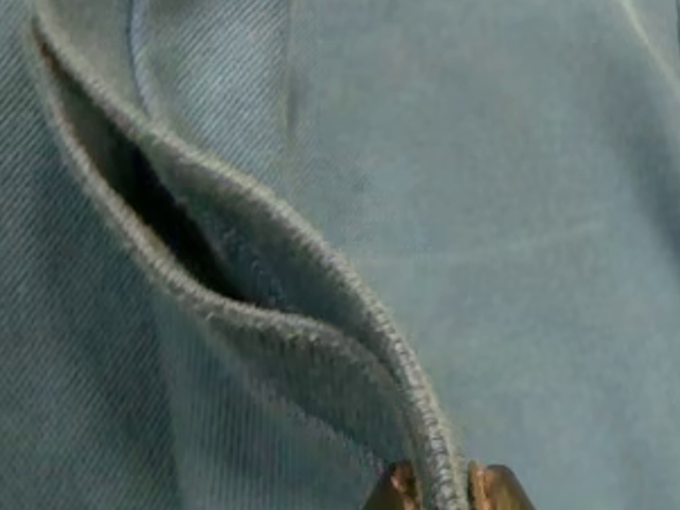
* **nearer item, the point at (400, 499) vs the point at (299, 249):** the point at (400, 499)
* **the point at (367, 30) z distance from camera:** 20.0cm
* **distance camera to the point at (599, 5):** 22.1cm
* **distance from camera to the point at (525, 172):** 19.7cm
